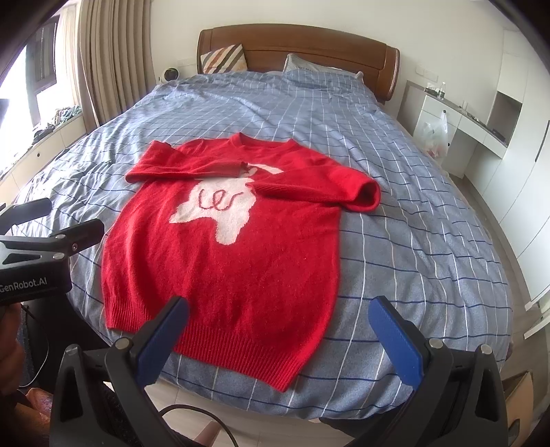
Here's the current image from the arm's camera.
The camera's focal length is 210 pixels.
Query: is pixel column 265, row 71 more distant from the lens than pixel column 331, row 341
(yes/no)
Result: yes
Query: quick q: pixel column 445, row 260 farther from cam than pixel column 426, row 307? (yes/no)
Result: yes
Query: Work out how far pixel column 331, row 262 is from the camera's viewpoint. Give it in centimeters. Roughly is fine. Say it as you would aloud.
Result: twenty-five centimetres
Query: Straight-line distance, pixel column 352, row 149 to pixel column 331, row 262? Give it in centimeters. Roughly is fine. Say it as you would aloud.
Result: thirty-seven centimetres
